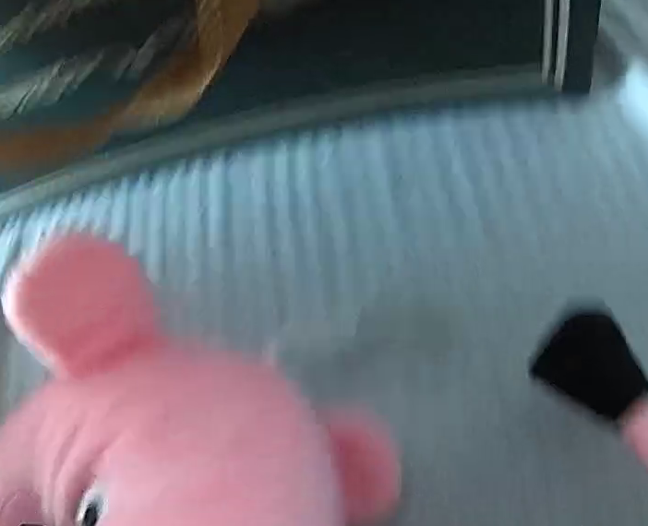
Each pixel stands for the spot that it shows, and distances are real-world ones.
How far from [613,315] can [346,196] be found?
9.1 centimetres

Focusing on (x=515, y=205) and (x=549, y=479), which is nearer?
(x=549, y=479)

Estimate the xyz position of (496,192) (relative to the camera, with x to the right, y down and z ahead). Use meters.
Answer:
(0.053, -0.023, 0.172)

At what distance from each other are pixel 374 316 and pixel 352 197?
4.2 centimetres

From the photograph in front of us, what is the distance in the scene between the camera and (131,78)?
16.5 cm

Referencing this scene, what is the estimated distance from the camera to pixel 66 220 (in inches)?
8.69

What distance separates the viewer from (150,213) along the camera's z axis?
0.207m

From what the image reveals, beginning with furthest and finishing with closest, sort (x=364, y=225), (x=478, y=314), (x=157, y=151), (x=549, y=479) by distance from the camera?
(x=157, y=151) → (x=364, y=225) → (x=478, y=314) → (x=549, y=479)

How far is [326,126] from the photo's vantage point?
19.8 centimetres

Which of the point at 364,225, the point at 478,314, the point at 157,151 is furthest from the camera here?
the point at 157,151

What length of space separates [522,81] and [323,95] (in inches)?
2.58

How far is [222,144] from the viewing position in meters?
0.205

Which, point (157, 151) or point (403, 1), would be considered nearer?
point (403, 1)

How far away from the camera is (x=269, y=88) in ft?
0.576

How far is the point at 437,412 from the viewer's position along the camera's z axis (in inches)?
5.88

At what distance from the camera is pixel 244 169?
0.666 ft

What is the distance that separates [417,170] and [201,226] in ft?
0.250

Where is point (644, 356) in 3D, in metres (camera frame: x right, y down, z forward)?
(0.090, 0.022, 0.139)

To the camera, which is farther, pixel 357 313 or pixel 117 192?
pixel 117 192

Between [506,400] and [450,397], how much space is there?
1.5 centimetres

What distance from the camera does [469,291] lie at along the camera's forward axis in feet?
0.529

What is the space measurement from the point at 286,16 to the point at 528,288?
0.336 ft

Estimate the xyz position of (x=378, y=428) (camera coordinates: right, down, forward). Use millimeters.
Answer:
(15, 45, 149)
